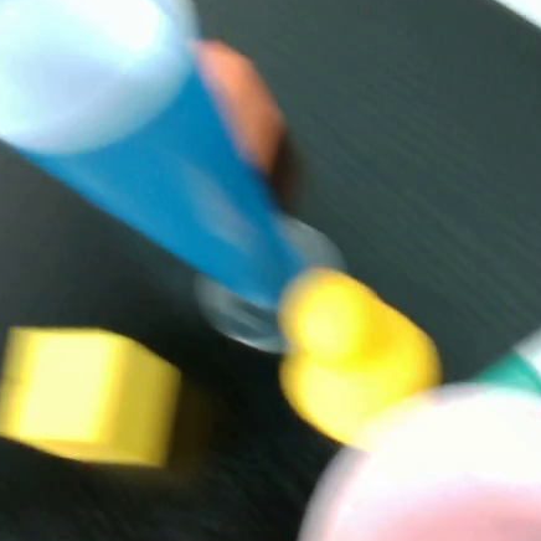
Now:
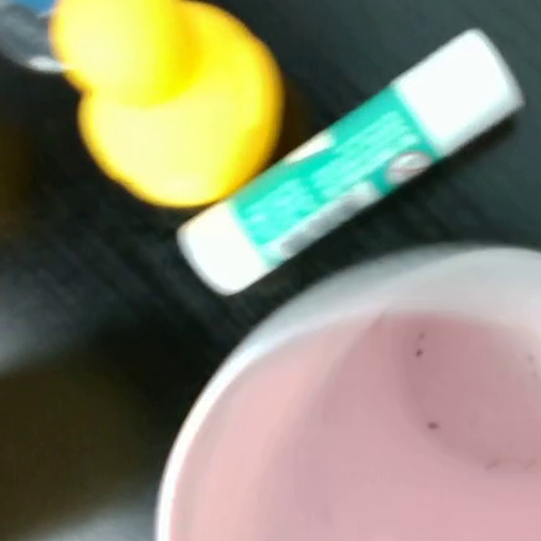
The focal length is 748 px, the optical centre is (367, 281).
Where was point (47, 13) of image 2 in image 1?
[269, 307]
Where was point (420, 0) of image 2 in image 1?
[529, 301]
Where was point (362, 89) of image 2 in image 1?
[489, 362]
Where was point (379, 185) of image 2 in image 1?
hidden
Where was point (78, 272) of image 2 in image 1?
[261, 502]
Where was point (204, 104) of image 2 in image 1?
[383, 369]
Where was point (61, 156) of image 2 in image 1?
[256, 410]
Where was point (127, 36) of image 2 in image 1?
[344, 322]
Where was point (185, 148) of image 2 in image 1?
[367, 400]
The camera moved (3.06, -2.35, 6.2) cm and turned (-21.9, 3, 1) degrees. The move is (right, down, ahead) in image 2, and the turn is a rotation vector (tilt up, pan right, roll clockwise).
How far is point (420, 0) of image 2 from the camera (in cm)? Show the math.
Match in image 1: (529, 301)
Lens distortion: small
With the camera's turn undone = (529, 301) rotated by (21.9, -3, -1) degrees = (495, 2)
Parallax in x = 495 - 420 = 75 px
Pixels from centre = 495 - 367 = 128 px
Depth = (focal length × move right - pixels from centre × move ahead) / parallax = (748 × 3.06 - 128 × 6.2) / 75 = (2288.88 - 793.6) / 75 = 1495.28 / 75 = 19.9 cm
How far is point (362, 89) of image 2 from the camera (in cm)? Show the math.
Match in image 1: (489, 362)
Lens distortion: small
With the camera's turn undone = (489, 362) rotated by (21.9, -3, -1) degrees = (451, 69)
Parallax in x = 451 - 362 = 89 px
Pixels from centre = 451 - 367 = 84 px
Depth = (focal length × move right - pixels from centre × move ahead) / parallax = (748 × 3.06 - 84 × 6.2) / 89 = (2288.88 - 520.8) / 89 = 1768.08 / 89 = 19.9 cm
